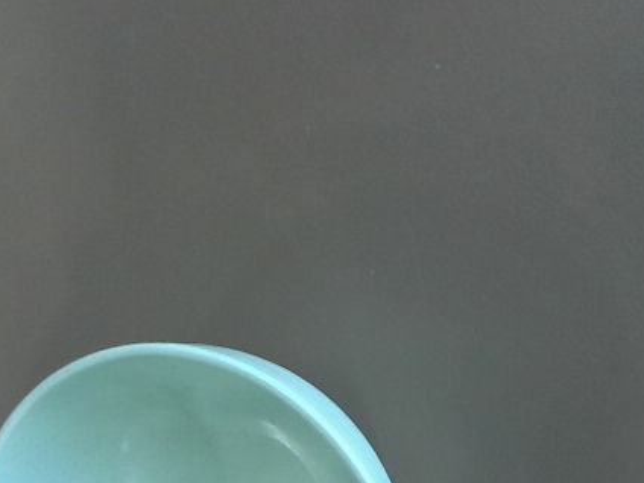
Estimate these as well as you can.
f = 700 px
From the viewpoint of this photo, pixel (x=533, y=2) is 20.5 cm away.
The camera sees pixel (x=258, y=391) at a depth of 22.2 cm.
The distance of pixel (x=401, y=43) from pixel (x=258, y=391) is about 11.8 cm.
Seen from the camera, pixel (x=401, y=43) lies at a depth of 21.8 cm.
